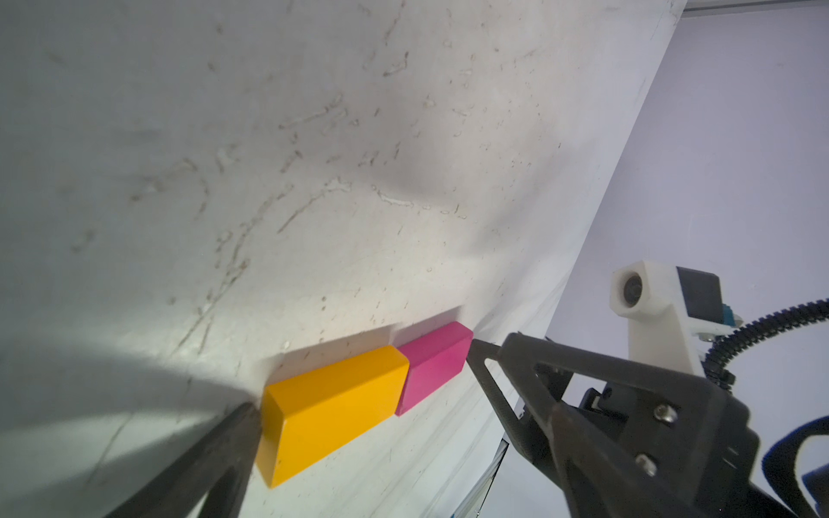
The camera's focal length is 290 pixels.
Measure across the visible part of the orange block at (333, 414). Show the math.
Physical size ≈ 3.2 cm
Edge pixels: (308, 372), (349, 441)
Size in pixels = √((349 - 308)² + (441 - 372)²) = 80 px
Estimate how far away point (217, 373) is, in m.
0.084
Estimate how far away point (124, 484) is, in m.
0.075
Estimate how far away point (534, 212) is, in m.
0.229
